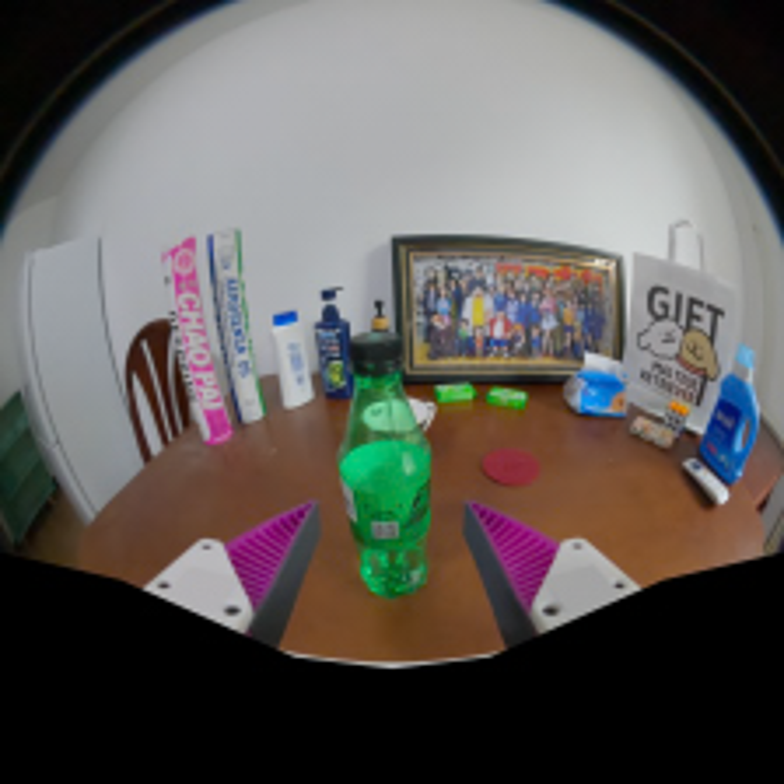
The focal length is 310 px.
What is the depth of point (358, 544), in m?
0.23
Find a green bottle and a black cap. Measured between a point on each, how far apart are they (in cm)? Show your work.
Green bottle: at (383, 456), depth ≈ 18.1 cm
Black cap: at (372, 351), depth ≈ 16.5 cm
Offset across the image ≈ 6.1 cm
Depth offset = 18.1 − 16.5 = 1.6 cm
Straight-line distance = √(offset across the image² + depth offset²) = √(6.1² + 1.6²) = 6.3 cm
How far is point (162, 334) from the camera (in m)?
0.73
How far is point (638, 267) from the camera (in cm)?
46.9
